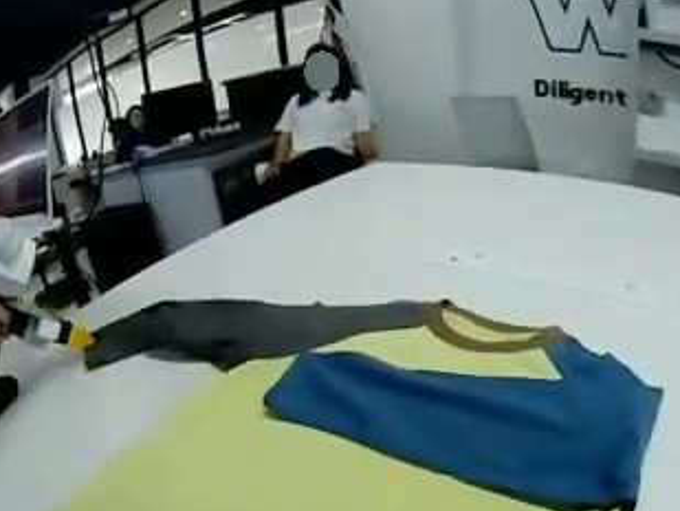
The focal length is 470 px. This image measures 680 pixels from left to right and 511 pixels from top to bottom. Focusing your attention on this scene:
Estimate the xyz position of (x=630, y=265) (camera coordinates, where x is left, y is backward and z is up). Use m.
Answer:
(-0.380, -0.532, 0.006)

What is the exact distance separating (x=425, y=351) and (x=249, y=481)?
193 mm

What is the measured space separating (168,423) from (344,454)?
0.162 metres

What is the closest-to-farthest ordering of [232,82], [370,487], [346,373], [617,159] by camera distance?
[370,487] → [346,373] → [617,159] → [232,82]

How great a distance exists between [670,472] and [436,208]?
2.075 feet

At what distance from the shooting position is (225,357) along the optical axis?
0.441 m

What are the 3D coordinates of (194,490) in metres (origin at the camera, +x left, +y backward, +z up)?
(0.106, -0.284, -0.158)

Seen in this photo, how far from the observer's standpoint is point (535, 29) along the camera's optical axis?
2.267 metres

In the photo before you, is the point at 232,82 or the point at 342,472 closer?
the point at 342,472

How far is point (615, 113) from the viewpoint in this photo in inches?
85.79

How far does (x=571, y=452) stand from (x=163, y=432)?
316mm

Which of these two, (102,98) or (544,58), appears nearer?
(544,58)

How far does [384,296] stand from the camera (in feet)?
1.707

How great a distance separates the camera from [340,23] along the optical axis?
2523 millimetres

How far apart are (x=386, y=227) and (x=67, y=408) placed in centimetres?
52.7

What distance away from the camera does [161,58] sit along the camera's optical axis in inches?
175.49

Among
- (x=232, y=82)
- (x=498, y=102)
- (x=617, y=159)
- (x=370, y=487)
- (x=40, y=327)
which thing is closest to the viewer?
(x=370, y=487)

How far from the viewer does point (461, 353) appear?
0.389 meters

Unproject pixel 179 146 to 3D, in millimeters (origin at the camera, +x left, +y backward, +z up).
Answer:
(999, -2766, 722)

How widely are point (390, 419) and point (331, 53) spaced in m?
2.325

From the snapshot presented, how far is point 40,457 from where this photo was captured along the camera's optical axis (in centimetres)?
33.7

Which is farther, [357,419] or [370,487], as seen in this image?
[357,419]

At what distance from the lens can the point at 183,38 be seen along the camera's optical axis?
4.248 metres
